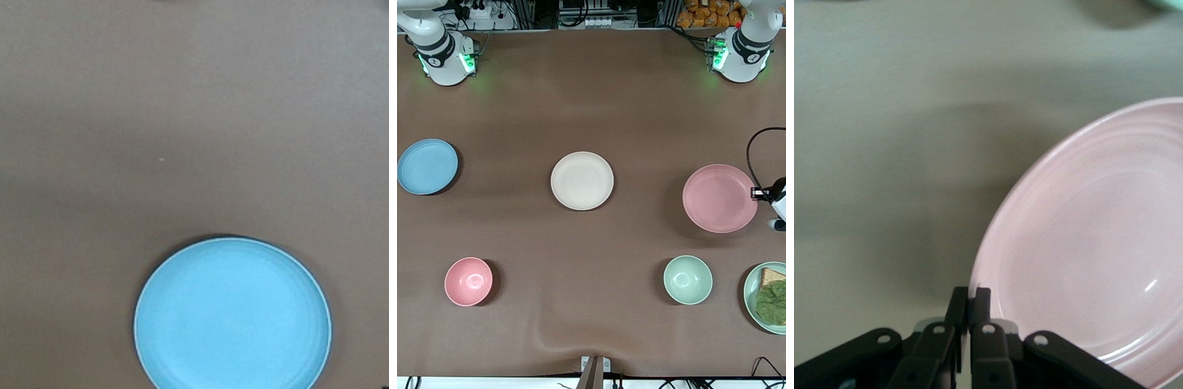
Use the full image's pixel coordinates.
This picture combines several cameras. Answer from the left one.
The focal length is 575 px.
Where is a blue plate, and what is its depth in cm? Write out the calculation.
Pixel: (235, 332)
Opposite edges: (133, 329), (332, 329)
Size in pixels = 332 - 133 = 199 px
Physical size ≈ 20.5 cm
Distance from the camera = focal length · physical size / size in pixels = 575 · 20.5 / 199 = 59.2 cm
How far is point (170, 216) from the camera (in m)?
0.585
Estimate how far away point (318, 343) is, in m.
0.598
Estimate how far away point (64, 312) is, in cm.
60.7
